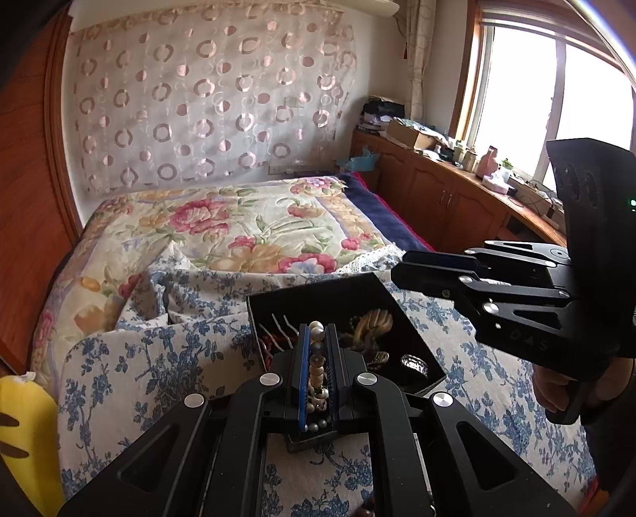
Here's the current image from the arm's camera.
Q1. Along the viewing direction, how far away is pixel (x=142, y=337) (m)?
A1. 0.204 m

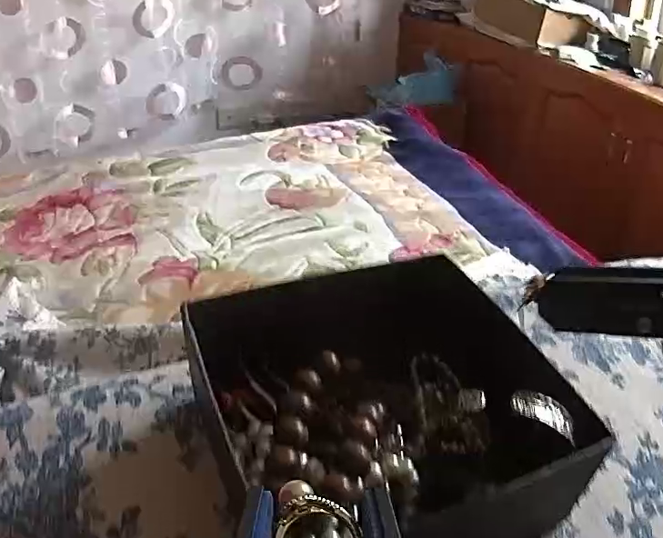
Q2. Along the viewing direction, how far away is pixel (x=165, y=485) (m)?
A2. 0.214 m

